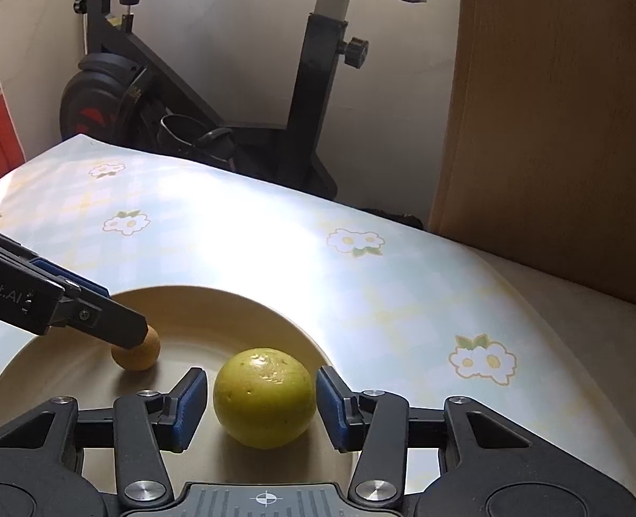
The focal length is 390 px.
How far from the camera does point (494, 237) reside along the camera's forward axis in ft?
1.086

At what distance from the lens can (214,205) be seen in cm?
34.9

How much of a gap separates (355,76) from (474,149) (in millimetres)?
684

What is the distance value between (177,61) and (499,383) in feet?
3.892

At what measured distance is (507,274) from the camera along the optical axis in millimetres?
291

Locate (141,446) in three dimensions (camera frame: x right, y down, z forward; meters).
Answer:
(-0.034, 0.037, 0.066)

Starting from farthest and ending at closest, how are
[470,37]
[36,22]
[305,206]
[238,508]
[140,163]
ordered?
[36,22]
[140,163]
[305,206]
[470,37]
[238,508]

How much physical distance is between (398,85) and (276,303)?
777mm

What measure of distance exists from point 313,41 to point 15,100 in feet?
3.102

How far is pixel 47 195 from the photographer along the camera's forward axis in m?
0.370

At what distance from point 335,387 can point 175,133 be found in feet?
1.946

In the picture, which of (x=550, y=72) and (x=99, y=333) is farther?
(x=550, y=72)

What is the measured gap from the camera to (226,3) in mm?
876

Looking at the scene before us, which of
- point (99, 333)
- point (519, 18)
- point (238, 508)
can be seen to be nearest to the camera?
point (238, 508)

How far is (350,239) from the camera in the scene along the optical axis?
316 mm

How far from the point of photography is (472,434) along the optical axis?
0.074 meters

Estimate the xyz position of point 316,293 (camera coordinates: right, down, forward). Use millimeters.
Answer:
(-1, 23, 266)

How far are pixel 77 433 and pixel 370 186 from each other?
40.02 inches

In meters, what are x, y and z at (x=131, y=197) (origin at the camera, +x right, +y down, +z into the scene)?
(-0.184, -0.063, 0.360)

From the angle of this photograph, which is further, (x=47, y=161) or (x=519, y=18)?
(x=47, y=161)

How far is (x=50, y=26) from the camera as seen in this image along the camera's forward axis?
2.866ft

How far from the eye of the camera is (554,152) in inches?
10.42
